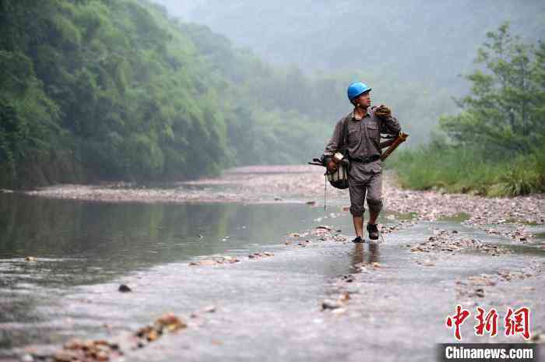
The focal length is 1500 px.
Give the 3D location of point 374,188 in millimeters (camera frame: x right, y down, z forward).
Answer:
(1351, 104, 19942)

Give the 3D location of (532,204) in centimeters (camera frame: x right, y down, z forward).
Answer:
(561, 50, 3238)

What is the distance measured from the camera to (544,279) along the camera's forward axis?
537 inches

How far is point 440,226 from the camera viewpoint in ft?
82.1

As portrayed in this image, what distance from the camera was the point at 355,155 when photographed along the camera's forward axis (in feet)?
65.1

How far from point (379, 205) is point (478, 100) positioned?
42098 millimetres

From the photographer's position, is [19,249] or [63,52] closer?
[19,249]

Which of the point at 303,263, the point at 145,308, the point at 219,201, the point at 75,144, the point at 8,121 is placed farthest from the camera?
the point at 75,144

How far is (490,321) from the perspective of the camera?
10.0 meters

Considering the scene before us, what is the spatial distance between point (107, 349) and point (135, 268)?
22.0ft

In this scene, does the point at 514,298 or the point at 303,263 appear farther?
the point at 303,263

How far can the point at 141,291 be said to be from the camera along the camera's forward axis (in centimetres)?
1230

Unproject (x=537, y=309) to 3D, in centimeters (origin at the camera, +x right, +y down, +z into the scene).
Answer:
(193, 93, 1091)

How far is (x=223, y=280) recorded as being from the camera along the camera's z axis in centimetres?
1350

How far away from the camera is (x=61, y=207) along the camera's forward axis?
35.8m

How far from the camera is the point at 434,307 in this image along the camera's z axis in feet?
36.4

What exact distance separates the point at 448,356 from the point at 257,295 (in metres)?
3.68

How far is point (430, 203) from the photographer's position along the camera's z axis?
37.0 m

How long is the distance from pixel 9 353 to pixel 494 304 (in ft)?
13.7

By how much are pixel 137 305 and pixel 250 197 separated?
38.8m

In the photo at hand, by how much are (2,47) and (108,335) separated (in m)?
50.4

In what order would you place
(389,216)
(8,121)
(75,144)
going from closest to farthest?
(389,216)
(8,121)
(75,144)

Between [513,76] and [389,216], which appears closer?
[389,216]
